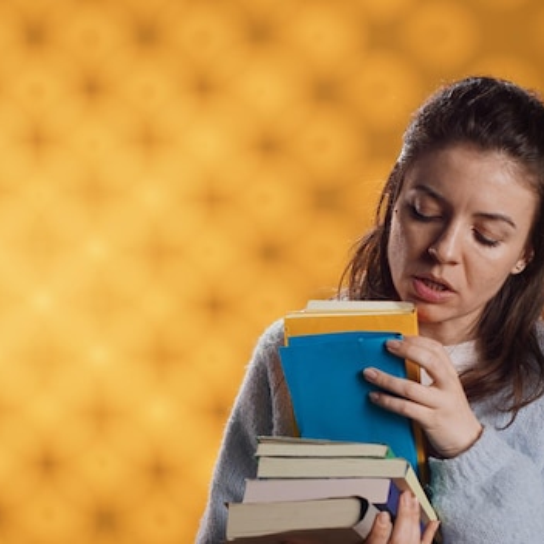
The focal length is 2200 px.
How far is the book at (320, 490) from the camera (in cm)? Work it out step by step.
Edge pixels: (245, 484), (398, 497)
True span ≈ 19.5 cm
Apparent span = √((398 - 245)² + (497 - 484)²) = 154 px
Distance from the camera = focal length · true span / apparent span = 2200 · 19.5 / 154 = 278.6 cm
